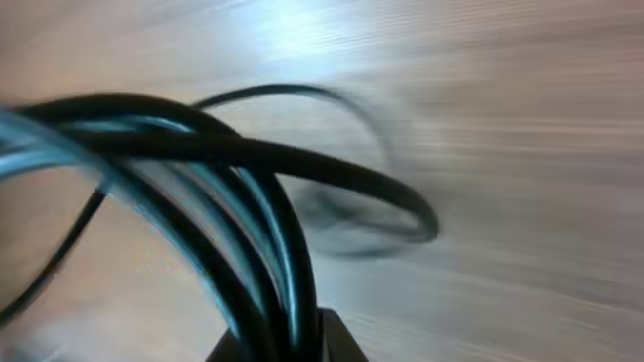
400 mm — is the spot at (362, 206) closer than that to the camera?
Answer:
Yes
Depth reading at the spot at (584, 42)?
Answer:
The picture puts the spot at (584, 42) at a depth of 198 mm.
Tell me the distance from the viewpoint to the spot at (98, 19).
Answer:
The estimated depth of the spot at (98, 19) from the camera is 386 mm.
